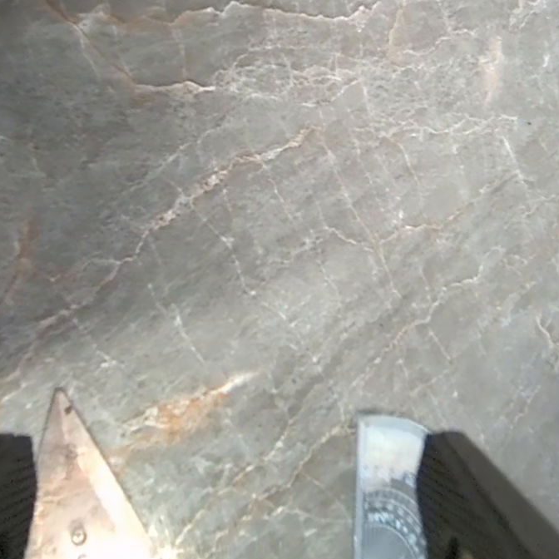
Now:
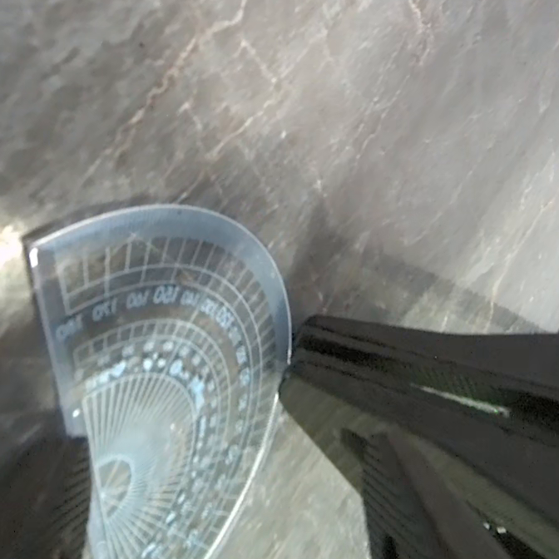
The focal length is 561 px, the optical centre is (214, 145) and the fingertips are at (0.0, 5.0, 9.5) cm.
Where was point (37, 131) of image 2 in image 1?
[335, 357]
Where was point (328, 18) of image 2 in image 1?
[481, 328]
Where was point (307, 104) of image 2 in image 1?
[470, 378]
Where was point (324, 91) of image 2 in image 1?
[481, 372]
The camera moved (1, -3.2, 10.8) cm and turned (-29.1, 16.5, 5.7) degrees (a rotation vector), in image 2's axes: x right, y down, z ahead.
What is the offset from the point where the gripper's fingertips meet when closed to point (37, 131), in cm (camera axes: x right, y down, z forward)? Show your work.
Match in image 1: (335, 357)
Lens distortion: small
Corrected for the turn = (335, 357) rotated by (29.1, -16.5, -5.7) degrees = (171, 55)
Shift in x = 171 - 37 = 134 px
Pixels from centre = 171 - 214 = -43 px
Depth = (focal length · move right - pixels from centre · move ahead) / shift = (561 · 1 - (-43) · 10.8) / 134 = (561 - (-464.4)) / 134 = 1025.4 / 134 = 7.7 cm
Right of the camera = (x - centre x) · depth / focal length = (37 - 214) · 7.7 / 561 = -2.4 cm
Down from the camera = (y - centre y) · depth / focal length = (131 - 145) · 7.7 / 561 = -0.2 cm
Offset = (right, down, depth) - fingertips = (-2.4, -0.2, 7.7) - (0.0, 5.0, 9.5) = (-2.4, -5.2, -1.8) cm
Between the fingers? no
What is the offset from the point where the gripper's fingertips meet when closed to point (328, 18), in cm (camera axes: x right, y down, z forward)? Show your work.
Match in image 1: (481, 328)
Lens distortion: small
Corrected for the turn = (481, 328) rotated by (29.1, -16.5, -5.7) degrees = (298, 14)
Shift in x = 298 - 328 = -30 px
Pixels from centre = 298 - 214 = 84 px
Depth = (focal length · move right - pixels from centre · move ahead) / shift = (561 · 1 - 84 · 10.8) / (-30) = (561 - 907.2) / (-30) = -346.2 / (-30) = 11.5 cm
Right of the camera ≈ 2.3 cm
Down from the camera ≈ -2.4 cm
Offset = (right, down, depth) - fingertips = (2.3, -2.4, 11.5) - (0.0, 5.0, 9.5) = (2.3, -7.4, 2.0) cm
Between the fingers? no
